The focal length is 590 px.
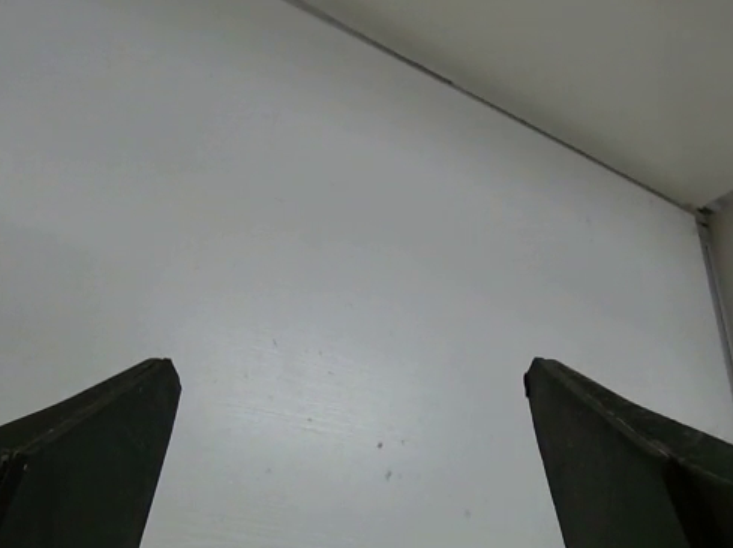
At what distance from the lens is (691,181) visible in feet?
3.062

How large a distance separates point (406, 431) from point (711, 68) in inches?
24.12

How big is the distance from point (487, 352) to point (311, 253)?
0.716 feet

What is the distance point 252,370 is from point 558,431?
394mm

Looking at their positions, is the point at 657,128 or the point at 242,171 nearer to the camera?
the point at 242,171

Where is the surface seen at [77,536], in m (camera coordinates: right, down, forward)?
(-0.050, 0.045, 0.098)

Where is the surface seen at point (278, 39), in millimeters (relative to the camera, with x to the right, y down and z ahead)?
(-99, -261, 666)

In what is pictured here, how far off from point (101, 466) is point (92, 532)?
11 millimetres

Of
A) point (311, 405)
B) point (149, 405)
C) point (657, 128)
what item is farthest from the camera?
point (657, 128)

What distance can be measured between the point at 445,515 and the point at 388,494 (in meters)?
0.062

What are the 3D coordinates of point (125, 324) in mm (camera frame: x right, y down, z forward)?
(-188, 39, 457)

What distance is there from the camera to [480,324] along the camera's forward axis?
63.7 cm

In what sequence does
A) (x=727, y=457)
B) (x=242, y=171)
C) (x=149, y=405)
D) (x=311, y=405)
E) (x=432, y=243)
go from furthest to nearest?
(x=432, y=243)
(x=242, y=171)
(x=311, y=405)
(x=149, y=405)
(x=727, y=457)

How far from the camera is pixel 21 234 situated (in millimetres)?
449

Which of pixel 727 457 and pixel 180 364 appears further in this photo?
pixel 180 364

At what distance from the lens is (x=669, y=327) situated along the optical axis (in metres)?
0.806

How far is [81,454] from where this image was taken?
100mm

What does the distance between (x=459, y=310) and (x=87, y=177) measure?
37.9 cm

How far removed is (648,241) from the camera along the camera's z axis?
867 mm

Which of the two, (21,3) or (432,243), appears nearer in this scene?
(21,3)

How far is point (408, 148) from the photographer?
695 mm

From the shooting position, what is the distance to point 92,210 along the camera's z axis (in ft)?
1.583

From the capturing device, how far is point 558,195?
31.62 inches
